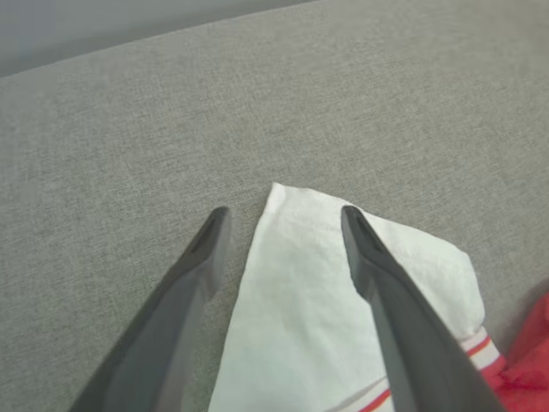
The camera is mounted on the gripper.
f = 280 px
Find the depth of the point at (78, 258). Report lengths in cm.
About 14.2 cm
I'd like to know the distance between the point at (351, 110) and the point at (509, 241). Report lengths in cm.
About 13.1 cm
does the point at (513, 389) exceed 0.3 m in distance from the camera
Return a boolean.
False
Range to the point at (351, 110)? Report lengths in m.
About 0.180 m
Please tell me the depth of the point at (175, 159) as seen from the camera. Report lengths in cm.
About 16.0 cm
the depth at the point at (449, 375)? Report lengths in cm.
About 5.4 cm
